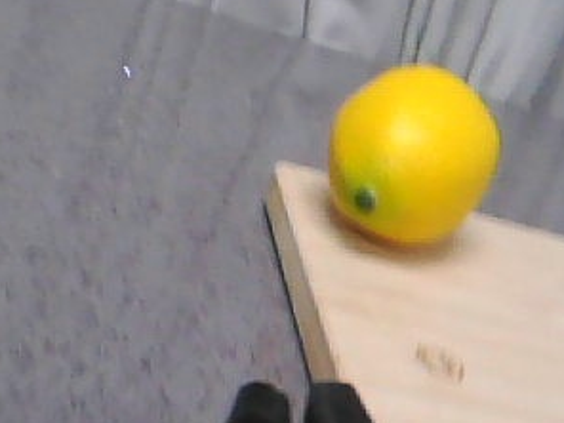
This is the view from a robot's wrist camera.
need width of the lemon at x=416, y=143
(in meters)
0.073 meters

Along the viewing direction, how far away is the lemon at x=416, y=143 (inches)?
13.7 inches

